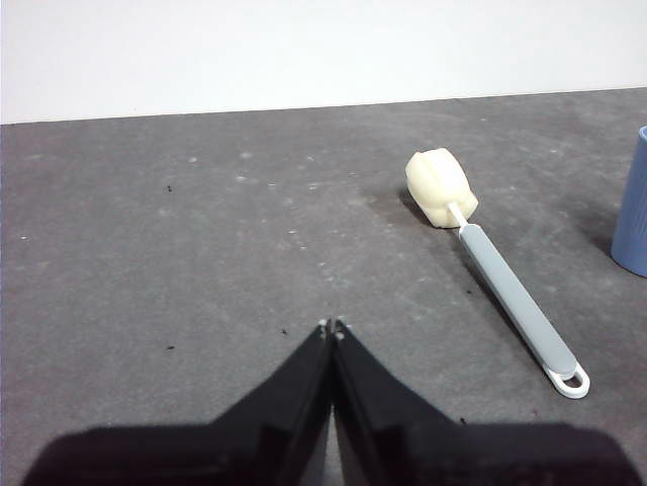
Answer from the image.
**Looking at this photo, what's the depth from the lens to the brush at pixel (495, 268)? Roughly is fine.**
approximately 342 mm

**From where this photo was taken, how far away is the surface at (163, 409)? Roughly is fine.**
approximately 253 mm

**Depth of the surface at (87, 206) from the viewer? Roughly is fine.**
approximately 451 mm

